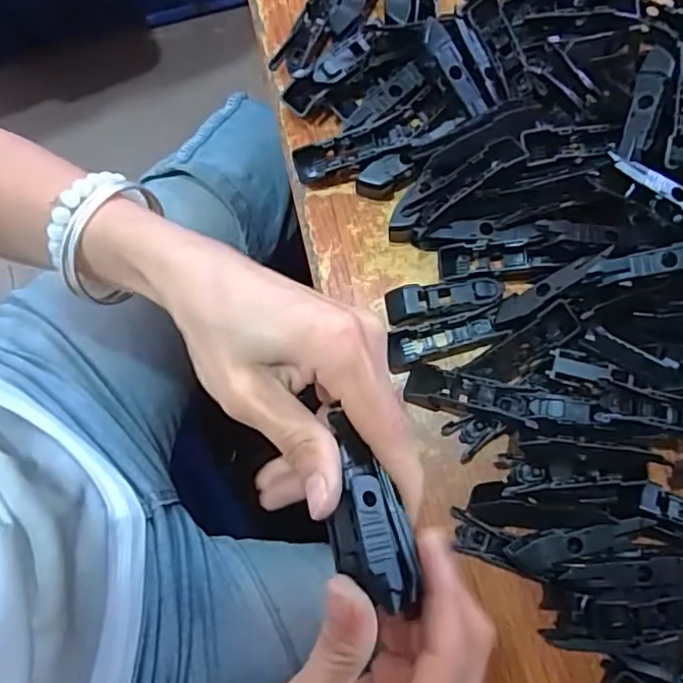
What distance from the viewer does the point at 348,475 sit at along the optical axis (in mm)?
217

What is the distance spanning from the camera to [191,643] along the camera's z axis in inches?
15.65

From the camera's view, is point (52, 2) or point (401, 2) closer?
point (401, 2)

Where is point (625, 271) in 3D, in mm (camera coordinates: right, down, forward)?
(134, -33, 273)

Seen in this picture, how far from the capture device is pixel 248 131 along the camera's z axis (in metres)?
0.547

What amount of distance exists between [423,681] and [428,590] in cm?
2.8

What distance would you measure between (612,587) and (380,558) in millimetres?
125

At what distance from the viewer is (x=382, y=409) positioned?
21.7 cm

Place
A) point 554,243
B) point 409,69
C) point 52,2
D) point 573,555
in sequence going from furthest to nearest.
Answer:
point 52,2 → point 409,69 → point 554,243 → point 573,555

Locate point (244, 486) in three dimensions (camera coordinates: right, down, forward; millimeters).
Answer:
(-112, 171, 719)

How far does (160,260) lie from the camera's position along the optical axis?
0.252m

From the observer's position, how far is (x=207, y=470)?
721 mm

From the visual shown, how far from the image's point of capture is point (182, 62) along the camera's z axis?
106.8 centimetres

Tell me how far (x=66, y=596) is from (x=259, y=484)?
0.135 meters

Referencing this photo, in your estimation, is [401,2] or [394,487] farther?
[401,2]

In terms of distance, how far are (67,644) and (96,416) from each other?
0.161 m

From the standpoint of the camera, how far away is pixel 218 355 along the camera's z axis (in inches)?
8.91

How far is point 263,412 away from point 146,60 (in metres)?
1.043

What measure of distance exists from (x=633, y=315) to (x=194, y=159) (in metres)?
0.380

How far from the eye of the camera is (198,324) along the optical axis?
0.232 meters

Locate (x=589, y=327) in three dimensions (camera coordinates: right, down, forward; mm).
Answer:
(122, -7, 285)

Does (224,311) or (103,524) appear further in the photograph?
(103,524)

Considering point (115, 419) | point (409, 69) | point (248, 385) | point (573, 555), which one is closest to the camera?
point (248, 385)
